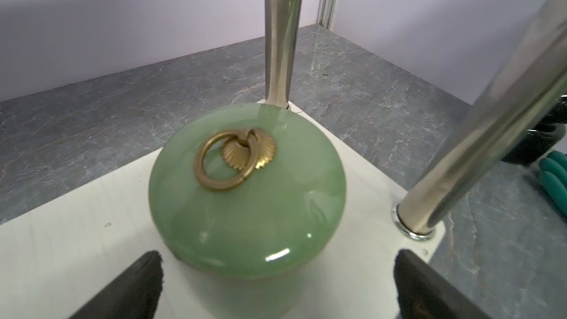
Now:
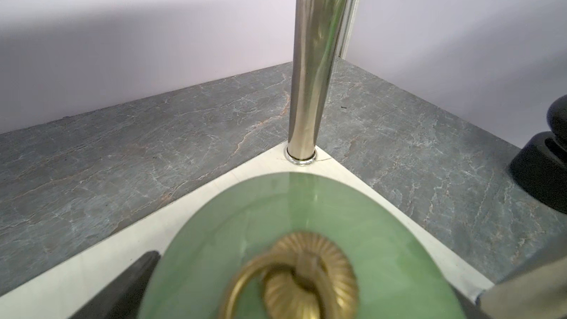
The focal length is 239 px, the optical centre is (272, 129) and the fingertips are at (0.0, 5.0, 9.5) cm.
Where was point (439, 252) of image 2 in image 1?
[377, 177]
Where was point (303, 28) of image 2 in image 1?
out of view
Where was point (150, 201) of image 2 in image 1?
[150, 152]
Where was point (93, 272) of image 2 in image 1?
[111, 191]
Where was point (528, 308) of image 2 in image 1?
[421, 202]
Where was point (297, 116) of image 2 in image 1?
[271, 74]
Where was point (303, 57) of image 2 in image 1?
[273, 22]
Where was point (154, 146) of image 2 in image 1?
[151, 108]
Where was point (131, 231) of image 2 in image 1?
[137, 163]
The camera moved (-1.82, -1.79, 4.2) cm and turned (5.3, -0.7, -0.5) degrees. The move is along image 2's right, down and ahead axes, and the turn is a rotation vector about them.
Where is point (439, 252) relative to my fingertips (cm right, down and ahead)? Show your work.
In image 1: (377, 177)
Lens distortion: small
Corrected for the turn = (377, 177) rotated by (-5.3, 0.7, 0.5) degrees = (383, 202)
Shift in x = 383 − 439 = -56 px
Pixels from centre = 383 − 272 = 111 px
Depth = (focal length × move right − pixels from centre × move ahead) / shift = (239 × (-1.82) − 111 × 4.2) / (-56) = (-434.98 − 466.2) / (-56) = -901.18 / (-56) = 16.1 cm
Right of the camera ≈ 11.3 cm
Down from the camera ≈ 7.8 cm
From the fingertips = (right, down, depth) − fingertips = (11.3, 7.8, 16.1) − (0.0, 5.0, 9.5) = (11.3, 2.8, 6.6) cm
Between the fingers? no
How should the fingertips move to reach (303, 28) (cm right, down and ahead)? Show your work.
In image 1: out of view, so can't triangulate
Depth ≈ 14.7 cm
Right of the camera ≈ 1.9 cm
Down from the camera ≈ -5.8 cm
From the fingertips = (right, down, depth) − fingertips = (1.9, -5.8, 14.7) − (0.0, 5.0, 9.5) = (1.9, -10.8, 5.2) cm
Between the fingers? no
